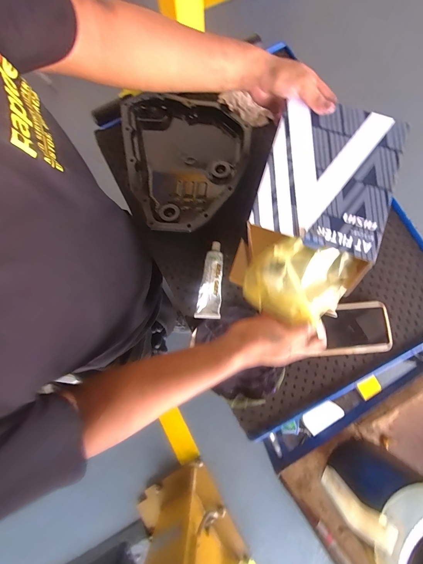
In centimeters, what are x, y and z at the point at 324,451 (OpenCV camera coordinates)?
(24.9, 37.4, 60.6)

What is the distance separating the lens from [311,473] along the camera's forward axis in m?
0.597

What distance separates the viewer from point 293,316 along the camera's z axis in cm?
40.8

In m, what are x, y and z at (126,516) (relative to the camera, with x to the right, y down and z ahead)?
(-0.402, 1.110, 1.300)

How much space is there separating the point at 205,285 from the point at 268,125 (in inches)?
14.34

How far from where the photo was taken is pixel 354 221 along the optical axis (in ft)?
1.362

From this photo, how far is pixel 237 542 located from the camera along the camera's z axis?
131.7 centimetres

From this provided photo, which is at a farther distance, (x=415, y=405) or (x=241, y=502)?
(x=241, y=502)

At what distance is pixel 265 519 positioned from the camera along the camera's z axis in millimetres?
1132

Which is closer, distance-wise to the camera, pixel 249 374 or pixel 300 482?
pixel 249 374

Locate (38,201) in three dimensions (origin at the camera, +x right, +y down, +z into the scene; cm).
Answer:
(-15.4, -7.2, 24.5)

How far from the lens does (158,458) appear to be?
4.705 feet

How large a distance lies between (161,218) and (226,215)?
0.411 feet

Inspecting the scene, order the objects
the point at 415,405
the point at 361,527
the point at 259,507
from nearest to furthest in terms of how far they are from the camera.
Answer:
the point at 361,527 → the point at 415,405 → the point at 259,507

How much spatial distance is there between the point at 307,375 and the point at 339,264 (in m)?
0.207

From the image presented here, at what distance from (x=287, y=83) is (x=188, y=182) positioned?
23.3 cm

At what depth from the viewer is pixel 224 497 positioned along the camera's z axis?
125.6 cm

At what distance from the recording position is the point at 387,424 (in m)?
0.610

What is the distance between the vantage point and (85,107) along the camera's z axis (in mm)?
617

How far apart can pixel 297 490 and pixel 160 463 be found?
105.5 centimetres

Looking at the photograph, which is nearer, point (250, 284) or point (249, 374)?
point (250, 284)

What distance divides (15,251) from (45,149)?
0.110m

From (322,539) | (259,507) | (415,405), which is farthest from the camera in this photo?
(259,507)
